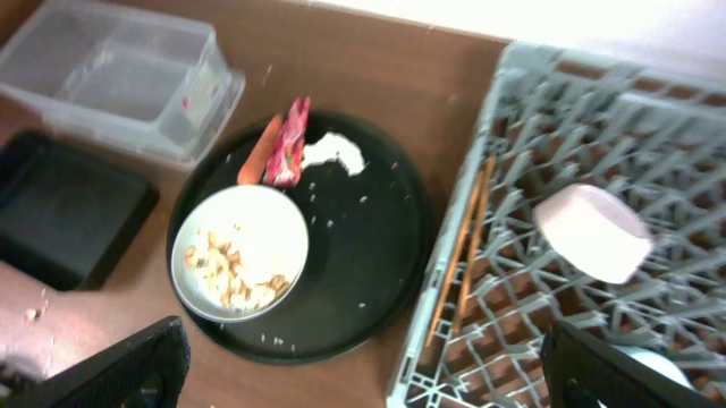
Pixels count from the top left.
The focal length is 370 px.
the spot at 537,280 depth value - 45 centimetres
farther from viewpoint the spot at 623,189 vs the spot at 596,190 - The spot at 623,189
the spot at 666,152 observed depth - 48 centimetres
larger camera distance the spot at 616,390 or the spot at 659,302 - The spot at 659,302
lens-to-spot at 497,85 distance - 47 centimetres
